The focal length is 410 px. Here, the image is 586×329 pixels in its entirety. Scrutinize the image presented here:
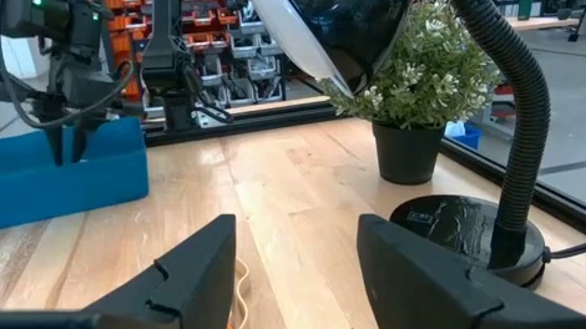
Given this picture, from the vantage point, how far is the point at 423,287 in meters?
0.075

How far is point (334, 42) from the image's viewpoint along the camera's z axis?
0.231m

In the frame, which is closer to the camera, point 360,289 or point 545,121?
point 545,121

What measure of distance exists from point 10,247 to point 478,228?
0.478 meters

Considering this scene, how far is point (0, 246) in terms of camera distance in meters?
0.421

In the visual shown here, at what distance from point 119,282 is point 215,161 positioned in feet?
0.937

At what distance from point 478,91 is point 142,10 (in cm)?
219.9

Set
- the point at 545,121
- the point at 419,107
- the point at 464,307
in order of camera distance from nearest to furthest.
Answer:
the point at 464,307 < the point at 545,121 < the point at 419,107

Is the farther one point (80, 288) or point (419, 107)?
point (419, 107)

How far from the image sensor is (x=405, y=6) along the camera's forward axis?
25.7 centimetres

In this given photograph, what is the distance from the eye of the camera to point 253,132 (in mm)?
735

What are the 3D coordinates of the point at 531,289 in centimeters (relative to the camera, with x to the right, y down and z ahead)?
(18.4, 9.7, 33.0)

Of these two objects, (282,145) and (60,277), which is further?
(282,145)

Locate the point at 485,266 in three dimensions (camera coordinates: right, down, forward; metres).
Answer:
(0.145, 0.077, 0.319)

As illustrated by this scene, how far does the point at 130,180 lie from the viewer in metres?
0.492

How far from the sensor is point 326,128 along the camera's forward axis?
72.3cm

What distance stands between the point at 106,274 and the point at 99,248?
0.169ft

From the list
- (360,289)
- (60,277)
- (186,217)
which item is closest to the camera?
(360,289)

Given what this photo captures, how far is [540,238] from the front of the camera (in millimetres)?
348

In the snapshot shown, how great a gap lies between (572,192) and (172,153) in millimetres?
2213

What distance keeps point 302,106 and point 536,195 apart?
44.3 cm

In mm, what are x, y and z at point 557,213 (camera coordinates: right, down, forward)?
(260, 49, 422)

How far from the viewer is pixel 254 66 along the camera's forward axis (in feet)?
7.367
